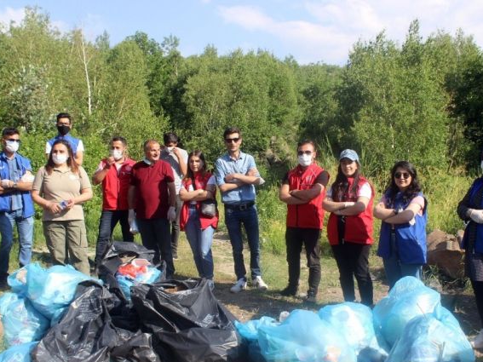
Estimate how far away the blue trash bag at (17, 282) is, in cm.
425.0
